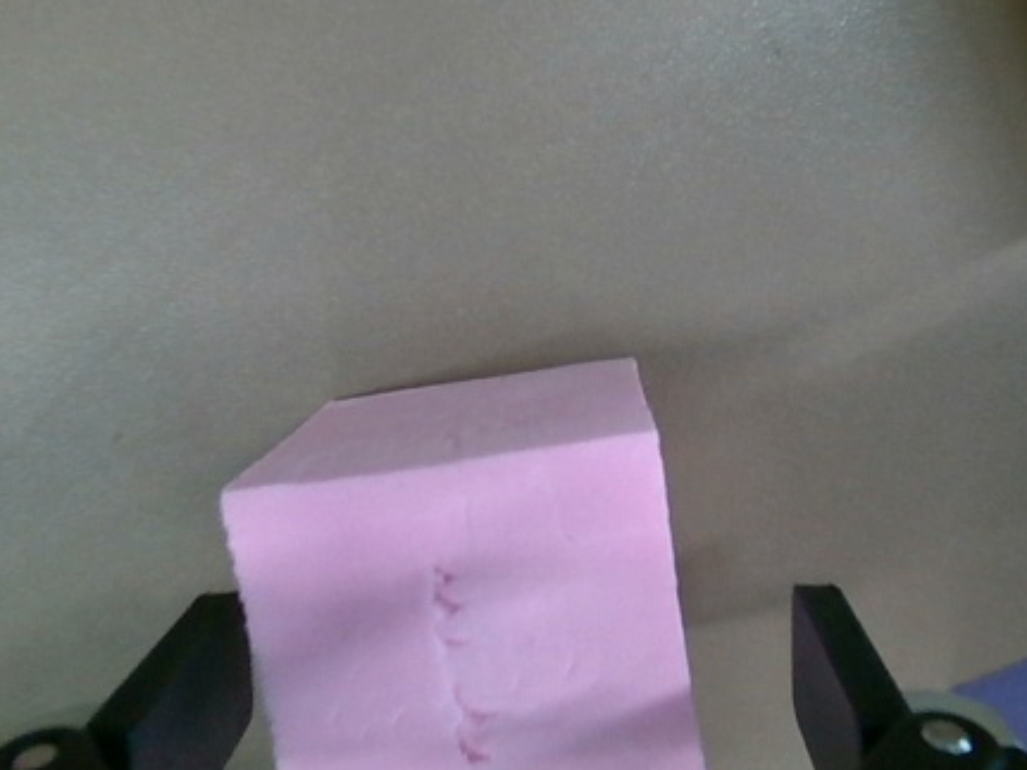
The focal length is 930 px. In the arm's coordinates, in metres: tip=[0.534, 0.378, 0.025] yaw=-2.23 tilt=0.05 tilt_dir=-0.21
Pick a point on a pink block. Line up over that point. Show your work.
Pink block: at (451, 551)
Where the gripper would land: (521, 604)
Error right in the image ≈ -0.007 m
Error up in the image ≈ 0.022 m
Image right, in the arm's axes = (cos(yaw), sin(yaw)) = (cos(-2.23), sin(-2.23)) = (-0.612, -0.790)
Image up, in the arm's axes = (-sin(yaw), cos(yaw)) = (0.790, -0.612)
Move = error right × image right + error up × image up = -0.007 × (-0.612, -0.790) + 0.022 × (0.790, -0.612) = (0.022, -0.008) m
New position = tip + move = (0.534, 0.378) + (0.022, -0.008) = (0.556, 0.370) m
Distance to move = √(0.022² + (-0.008)²) = 0.023 m
Lined up before the move (within 0.02 m)? 0.023 ≥ 0.02, so no
